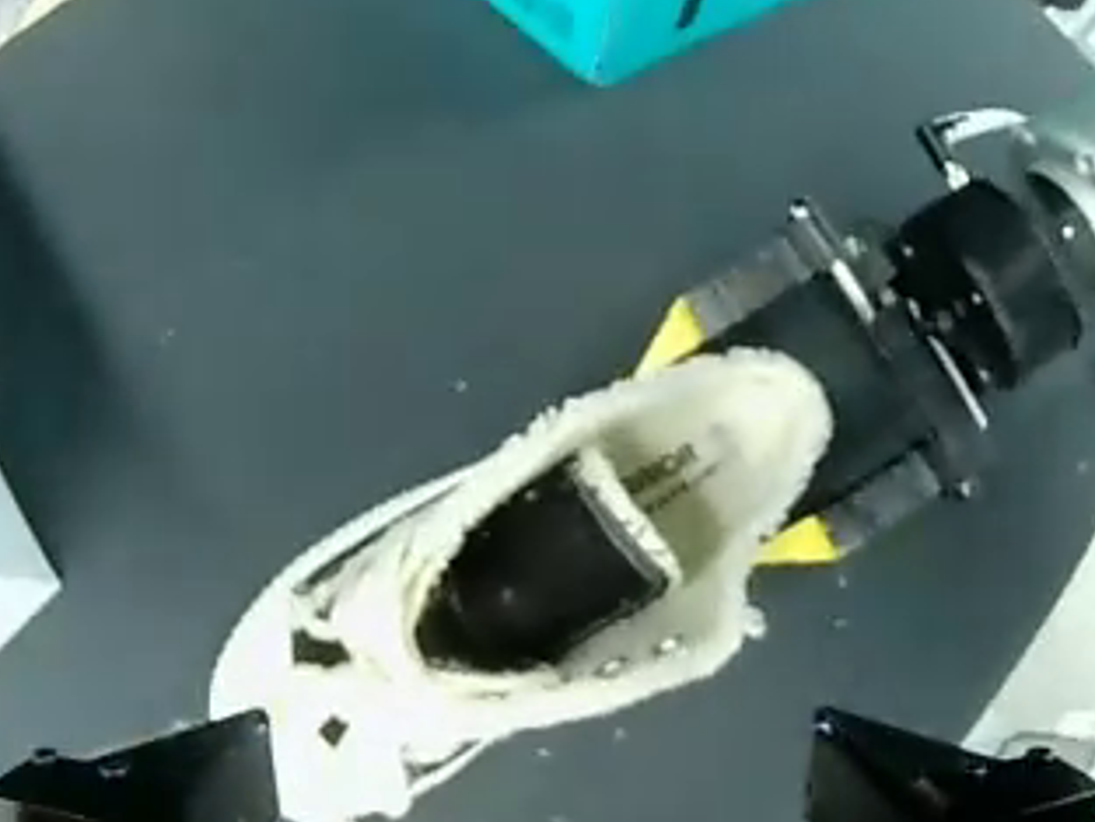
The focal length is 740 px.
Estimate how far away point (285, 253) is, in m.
0.315
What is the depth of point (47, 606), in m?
0.272
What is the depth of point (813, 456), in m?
0.270
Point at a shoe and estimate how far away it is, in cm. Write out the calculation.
Pixel: (554, 585)
Opposite edges: (473, 465), (598, 715)
Apparent size = √((598 − 473)² + (715 − 465)²) = 280 px
True size ≈ 7.9 cm
Depth = focal length × true size / apparent size = 740 × 7.9 / 280 = 20.9 cm
